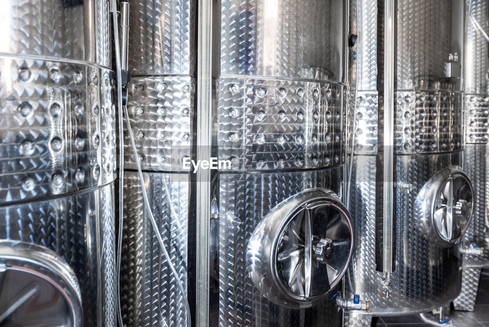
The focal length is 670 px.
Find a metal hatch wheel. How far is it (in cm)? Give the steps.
Position in the image: (301, 248)
Opposite edges: (270, 300), (334, 193)
Span in pixels = sqrt((334 - 270)^2 + (300 - 193)^2) = 125 px
True span: about 49.8 cm
Distance from the camera = focal length * true span / span in pixels = 670 * 49.8 / 125 = 266.9 cm
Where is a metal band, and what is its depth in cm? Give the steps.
Position in the image: (281, 124)
Opposite edges: (218, 122), (345, 126)
Span in pixels = sqrt((345 - 218)^2 + (126 - 122)^2) = 127 px
True span: about 51.1 cm
Distance from the camera = focal length * true span / span in pixels = 670 * 51.1 / 127 = 269.6 cm
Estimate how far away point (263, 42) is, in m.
2.635
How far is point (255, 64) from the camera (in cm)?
263.5
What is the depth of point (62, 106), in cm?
217.1
